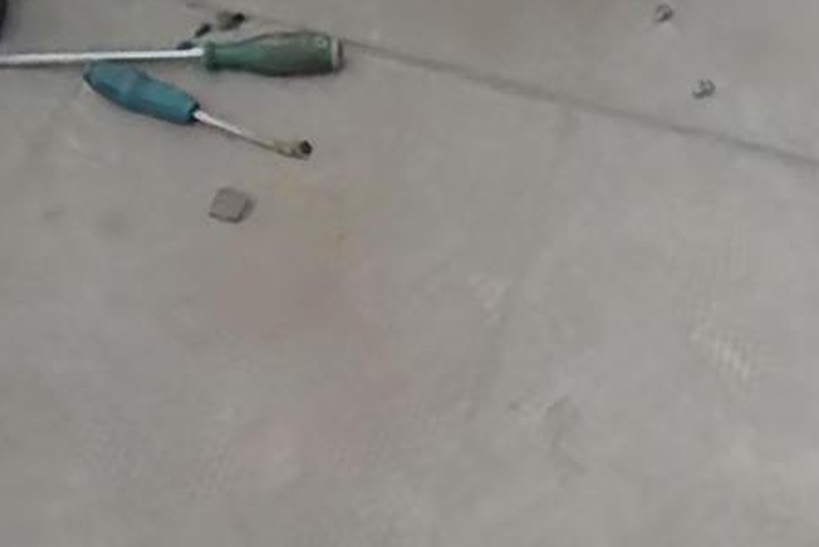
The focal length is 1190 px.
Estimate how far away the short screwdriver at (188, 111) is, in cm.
96.4
